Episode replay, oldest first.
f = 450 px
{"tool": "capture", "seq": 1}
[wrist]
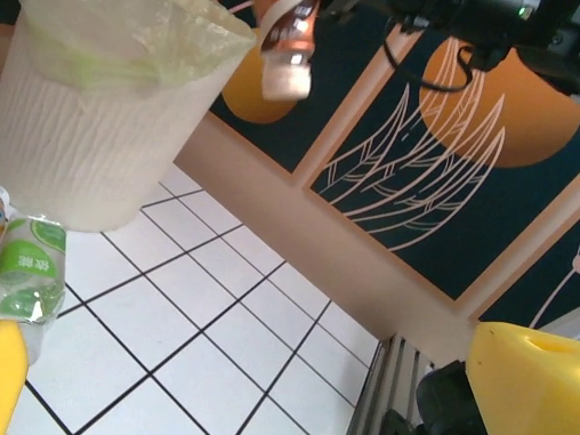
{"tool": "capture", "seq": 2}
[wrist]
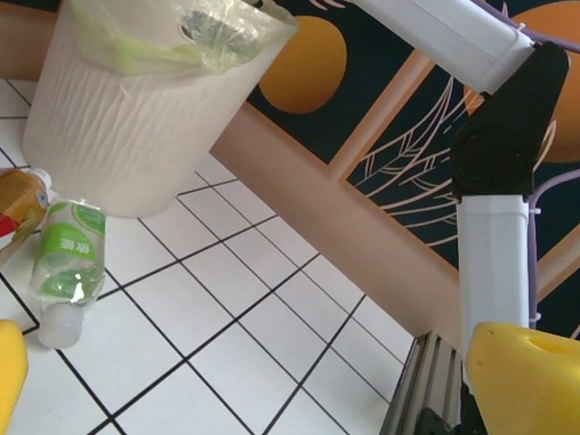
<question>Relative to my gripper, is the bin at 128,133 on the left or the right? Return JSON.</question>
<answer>{"result": "left"}</answer>
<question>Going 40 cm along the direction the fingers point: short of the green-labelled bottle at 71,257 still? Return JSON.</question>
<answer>{"result": false}</answer>
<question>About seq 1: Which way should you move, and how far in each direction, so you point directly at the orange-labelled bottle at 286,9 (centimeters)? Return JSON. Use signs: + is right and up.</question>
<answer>{"right_cm": 2.7, "up_cm": 4.1}</answer>
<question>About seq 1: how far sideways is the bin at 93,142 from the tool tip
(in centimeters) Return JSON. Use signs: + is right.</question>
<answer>{"right_cm": -15.5}</answer>
